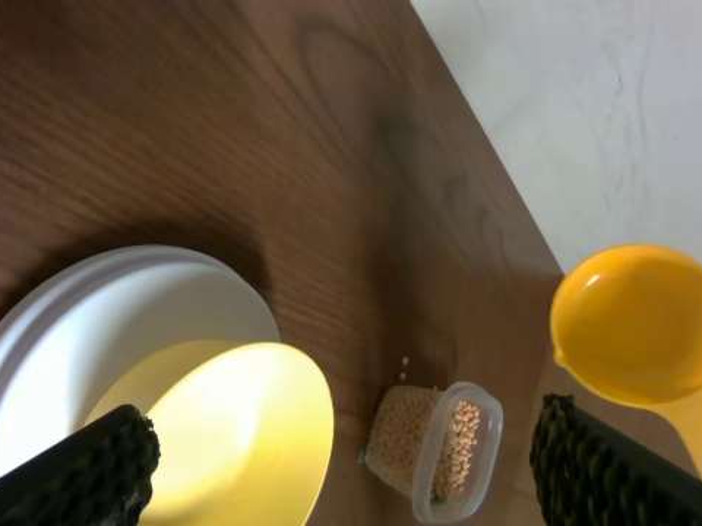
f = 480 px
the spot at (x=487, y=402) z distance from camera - 47 cm
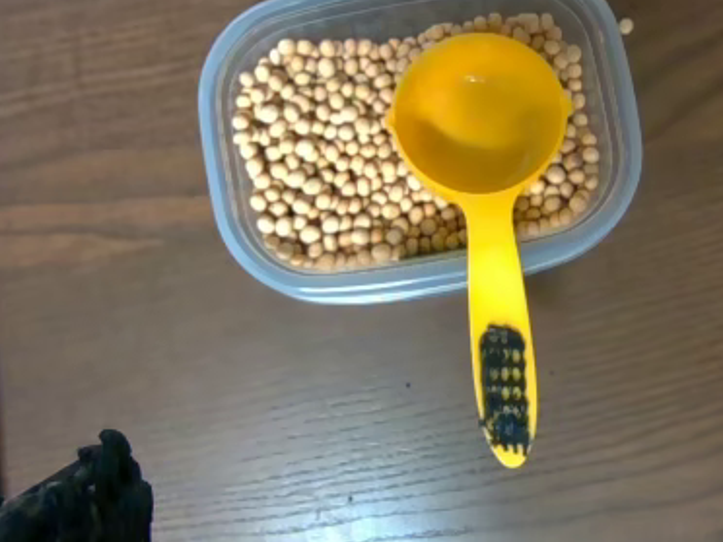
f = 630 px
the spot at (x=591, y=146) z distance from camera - 23 cm
